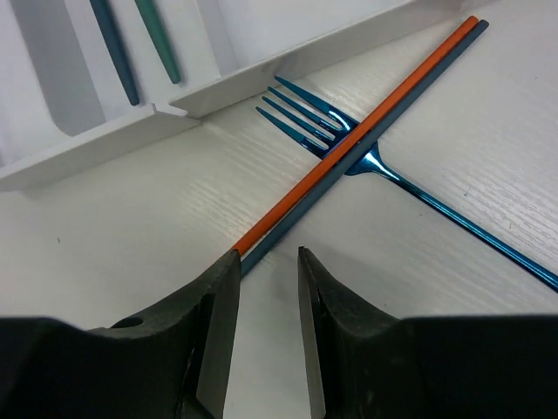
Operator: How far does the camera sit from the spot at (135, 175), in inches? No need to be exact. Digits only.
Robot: 7
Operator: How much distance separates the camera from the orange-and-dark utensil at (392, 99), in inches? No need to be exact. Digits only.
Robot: 6
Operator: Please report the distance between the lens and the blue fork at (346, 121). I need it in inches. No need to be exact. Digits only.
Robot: 6
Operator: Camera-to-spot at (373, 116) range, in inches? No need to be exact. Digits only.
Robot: 6
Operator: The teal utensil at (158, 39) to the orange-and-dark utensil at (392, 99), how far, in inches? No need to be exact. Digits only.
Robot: 5
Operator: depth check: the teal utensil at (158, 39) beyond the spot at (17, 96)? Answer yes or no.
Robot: no
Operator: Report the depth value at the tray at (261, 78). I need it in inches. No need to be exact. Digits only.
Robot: 6
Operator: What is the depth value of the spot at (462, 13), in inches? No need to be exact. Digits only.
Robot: 6
